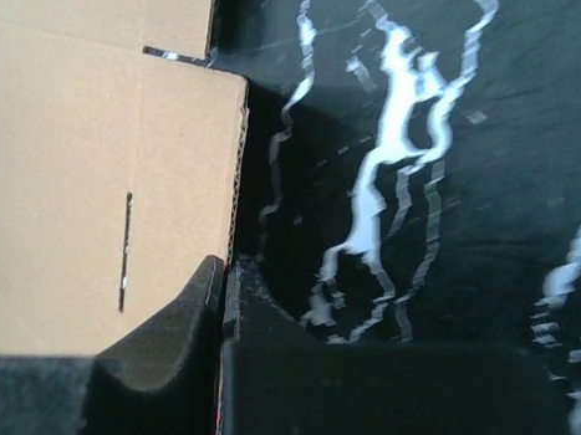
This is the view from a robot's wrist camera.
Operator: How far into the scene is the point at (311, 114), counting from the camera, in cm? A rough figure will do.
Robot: 16 cm
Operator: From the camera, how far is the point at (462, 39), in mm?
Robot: 129 mm
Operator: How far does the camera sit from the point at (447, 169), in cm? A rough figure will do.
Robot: 14 cm
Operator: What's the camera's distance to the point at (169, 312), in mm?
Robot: 99 mm
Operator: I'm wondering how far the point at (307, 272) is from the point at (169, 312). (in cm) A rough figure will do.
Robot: 8 cm
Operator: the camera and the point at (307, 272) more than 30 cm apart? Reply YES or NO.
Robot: NO
